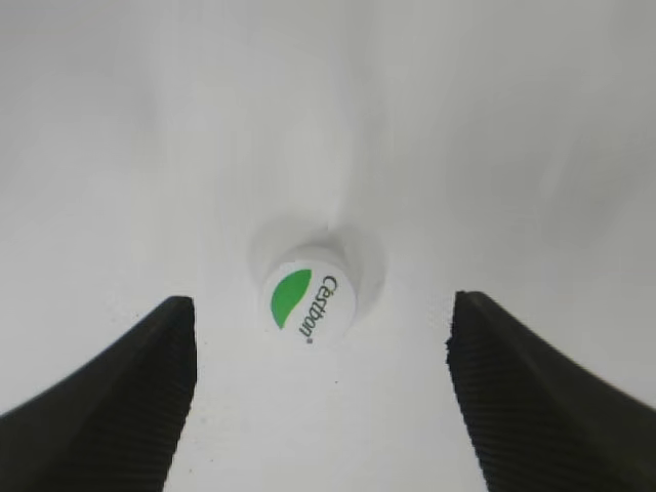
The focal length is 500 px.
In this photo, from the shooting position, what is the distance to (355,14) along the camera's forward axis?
14.3cm

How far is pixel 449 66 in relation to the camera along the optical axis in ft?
0.476

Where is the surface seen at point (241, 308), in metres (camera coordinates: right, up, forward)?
(-0.029, -0.027, 0.165)

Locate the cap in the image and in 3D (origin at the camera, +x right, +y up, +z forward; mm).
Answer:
(309, 299), at (-6, -22, 151)

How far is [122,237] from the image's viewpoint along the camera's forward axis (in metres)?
0.161

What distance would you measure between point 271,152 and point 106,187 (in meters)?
0.053

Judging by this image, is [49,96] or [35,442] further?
[49,96]

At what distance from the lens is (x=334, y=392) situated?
6.73 inches

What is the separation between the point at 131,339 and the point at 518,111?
0.119m

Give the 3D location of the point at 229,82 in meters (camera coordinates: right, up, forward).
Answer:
(-0.030, 0.042, 0.148)

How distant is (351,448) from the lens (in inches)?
6.91

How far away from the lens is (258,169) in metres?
0.154

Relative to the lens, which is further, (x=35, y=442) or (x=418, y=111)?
(x=418, y=111)

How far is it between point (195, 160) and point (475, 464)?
0.139m

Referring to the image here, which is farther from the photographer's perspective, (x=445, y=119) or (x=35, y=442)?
(x=445, y=119)

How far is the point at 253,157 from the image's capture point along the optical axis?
15.3 cm

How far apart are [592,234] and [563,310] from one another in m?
0.026

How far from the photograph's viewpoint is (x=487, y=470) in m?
0.102
